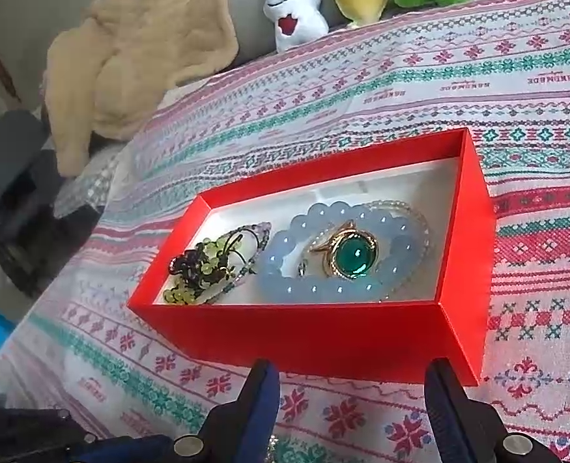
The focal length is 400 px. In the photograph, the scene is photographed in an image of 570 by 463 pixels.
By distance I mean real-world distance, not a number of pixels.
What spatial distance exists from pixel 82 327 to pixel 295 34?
0.556m

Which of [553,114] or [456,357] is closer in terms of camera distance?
[456,357]

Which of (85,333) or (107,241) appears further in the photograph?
(107,241)

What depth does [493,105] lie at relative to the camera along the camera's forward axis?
246 millimetres

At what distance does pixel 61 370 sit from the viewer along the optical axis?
311 mm

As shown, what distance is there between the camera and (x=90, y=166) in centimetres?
113.6

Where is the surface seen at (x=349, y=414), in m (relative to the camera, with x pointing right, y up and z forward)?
(0.024, -0.073, 0.148)

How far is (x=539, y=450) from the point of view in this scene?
6.4 cm

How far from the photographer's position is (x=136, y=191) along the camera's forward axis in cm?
54.8

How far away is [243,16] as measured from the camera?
2.451 ft

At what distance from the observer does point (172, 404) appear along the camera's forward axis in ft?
0.700

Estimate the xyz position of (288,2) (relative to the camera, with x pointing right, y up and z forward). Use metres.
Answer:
(-0.009, 0.396, 0.617)

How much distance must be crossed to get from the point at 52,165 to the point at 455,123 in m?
1.585

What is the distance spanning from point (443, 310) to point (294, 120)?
1.111 ft

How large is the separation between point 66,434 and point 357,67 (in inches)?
15.61

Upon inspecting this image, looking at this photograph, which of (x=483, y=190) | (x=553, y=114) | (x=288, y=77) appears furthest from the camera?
(x=288, y=77)

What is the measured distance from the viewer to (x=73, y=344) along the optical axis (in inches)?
12.33

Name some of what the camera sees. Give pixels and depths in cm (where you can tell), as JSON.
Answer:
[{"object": "blue bead bracelet", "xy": [286, 266]}, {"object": "beige blanket", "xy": [142, 38], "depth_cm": 94.6}, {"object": "green stone", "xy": [351, 256], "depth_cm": 15.6}]
